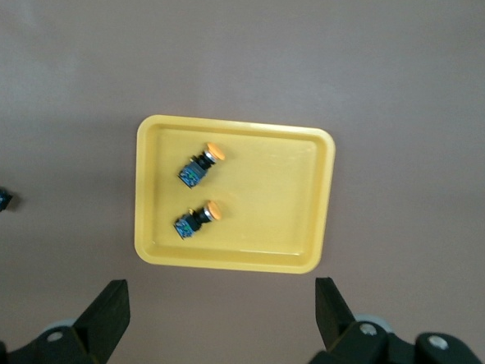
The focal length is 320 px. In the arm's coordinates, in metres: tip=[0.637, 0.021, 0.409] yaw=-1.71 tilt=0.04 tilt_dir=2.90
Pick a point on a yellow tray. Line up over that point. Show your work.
Yellow tray: pixel (269, 187)
Going straight down, the gripper lands at: (235, 165)
Gap right in the image ≈ 0.059 m
Gap up in the image ≈ -0.041 m
Image right, in the arm's axes = (cos(yaw), sin(yaw)) = (cos(-1.71), sin(-1.71)) = (-0.139, -0.990)
Image up, in the arm's axes = (-sin(yaw), cos(yaw)) = (0.990, -0.139)
Move = gap right × image right + gap up × image up = 0.059 × (-0.139, -0.990) + (-0.041) × (0.990, -0.139) = (-0.049, -0.053) m
Target = tip + move = (0.637, 0.021) + (-0.049, -0.053) = (0.588, -0.032) m
Distance to move = √((-0.049)² + (-0.053)²) = 0.072 m
Lined up already (within 0.02 m)? 0.072 ≥ 0.02, so no
